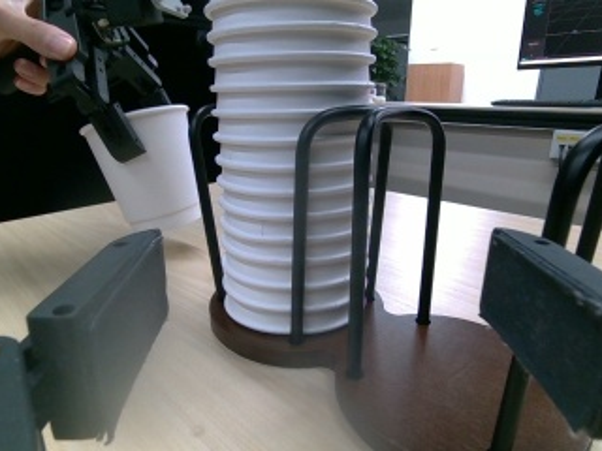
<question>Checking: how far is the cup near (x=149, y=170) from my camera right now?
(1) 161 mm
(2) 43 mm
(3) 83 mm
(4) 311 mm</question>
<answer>4</answer>
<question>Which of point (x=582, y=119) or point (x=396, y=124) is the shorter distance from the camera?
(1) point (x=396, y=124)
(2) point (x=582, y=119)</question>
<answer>2</answer>
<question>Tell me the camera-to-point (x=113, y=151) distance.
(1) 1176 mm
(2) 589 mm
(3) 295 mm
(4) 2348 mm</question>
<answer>3</answer>
